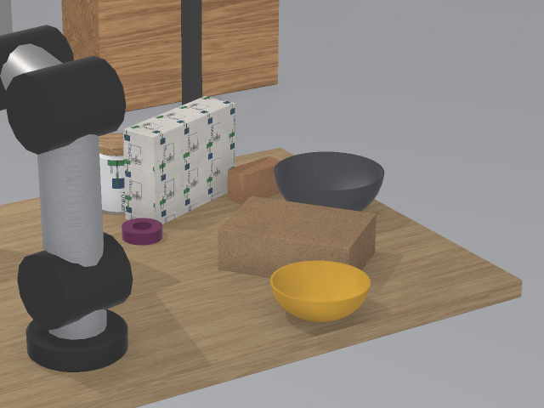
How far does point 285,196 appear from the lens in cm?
253.6

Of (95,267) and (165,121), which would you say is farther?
(165,121)

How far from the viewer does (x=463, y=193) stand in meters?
4.602

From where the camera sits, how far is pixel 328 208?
95.56 inches

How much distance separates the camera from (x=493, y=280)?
7.713ft

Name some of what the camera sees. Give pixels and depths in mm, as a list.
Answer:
- box (293, 236): 2326 mm

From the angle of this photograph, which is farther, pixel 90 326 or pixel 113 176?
pixel 113 176

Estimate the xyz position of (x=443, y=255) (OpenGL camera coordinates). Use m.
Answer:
(0.260, -0.078, -2.432)

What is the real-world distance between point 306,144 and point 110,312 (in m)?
2.847

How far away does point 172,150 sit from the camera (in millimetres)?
2505

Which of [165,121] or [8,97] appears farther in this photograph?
[165,121]

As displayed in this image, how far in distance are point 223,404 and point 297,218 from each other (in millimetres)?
1137

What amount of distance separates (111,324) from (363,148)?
2882mm

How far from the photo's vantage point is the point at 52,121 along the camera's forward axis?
1940 millimetres

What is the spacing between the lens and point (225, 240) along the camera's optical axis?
235.2 cm

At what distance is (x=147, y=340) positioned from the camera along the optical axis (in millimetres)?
2157

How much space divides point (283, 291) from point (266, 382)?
1305mm

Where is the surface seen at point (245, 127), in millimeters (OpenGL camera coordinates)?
(-85, 245, -5114)
